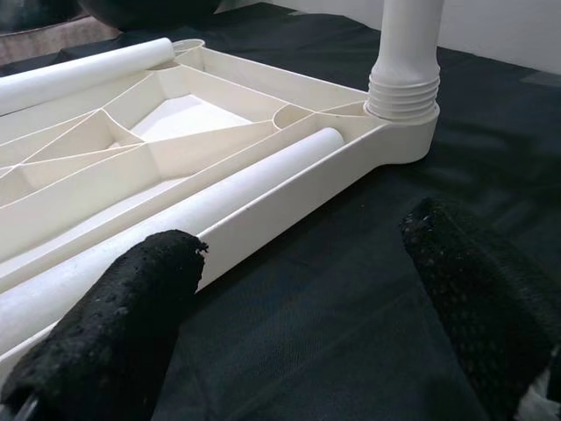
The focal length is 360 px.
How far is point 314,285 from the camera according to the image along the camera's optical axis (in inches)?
7.15

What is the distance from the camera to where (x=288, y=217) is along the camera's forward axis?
0.700 feet

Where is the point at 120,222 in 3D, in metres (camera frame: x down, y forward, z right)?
(0.006, 0.199, -0.089)

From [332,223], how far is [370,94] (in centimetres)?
9.9

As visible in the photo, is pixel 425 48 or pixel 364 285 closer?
pixel 364 285

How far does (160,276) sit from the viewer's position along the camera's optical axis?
0.075m

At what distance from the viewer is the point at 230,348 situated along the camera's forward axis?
6.34 inches

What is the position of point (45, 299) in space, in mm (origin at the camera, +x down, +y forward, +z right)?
(38, 153, -100)

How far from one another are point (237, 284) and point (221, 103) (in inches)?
9.26

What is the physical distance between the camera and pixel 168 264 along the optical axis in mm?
79

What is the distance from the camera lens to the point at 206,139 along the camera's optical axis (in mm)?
270

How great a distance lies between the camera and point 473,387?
70 millimetres

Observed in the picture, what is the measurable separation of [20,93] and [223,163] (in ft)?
0.797

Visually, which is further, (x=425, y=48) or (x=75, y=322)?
(x=425, y=48)

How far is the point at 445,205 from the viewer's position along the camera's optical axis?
8.6cm

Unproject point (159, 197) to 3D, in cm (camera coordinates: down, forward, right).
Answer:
(-0.8, 21.1, -7.1)

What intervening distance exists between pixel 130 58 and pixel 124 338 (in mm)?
397

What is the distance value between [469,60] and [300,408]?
425 mm

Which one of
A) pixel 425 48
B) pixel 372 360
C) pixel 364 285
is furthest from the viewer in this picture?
pixel 425 48

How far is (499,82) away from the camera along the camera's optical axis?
35.4 centimetres

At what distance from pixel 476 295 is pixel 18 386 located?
7.9 centimetres

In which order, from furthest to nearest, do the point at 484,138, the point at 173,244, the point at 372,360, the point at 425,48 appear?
the point at 484,138 > the point at 425,48 > the point at 372,360 > the point at 173,244
